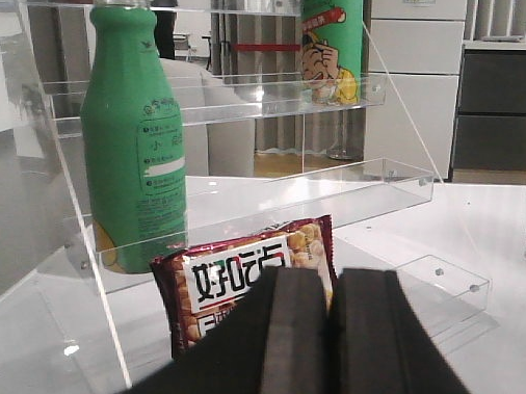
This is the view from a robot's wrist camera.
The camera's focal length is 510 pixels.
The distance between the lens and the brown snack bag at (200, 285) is 335 millimetres.
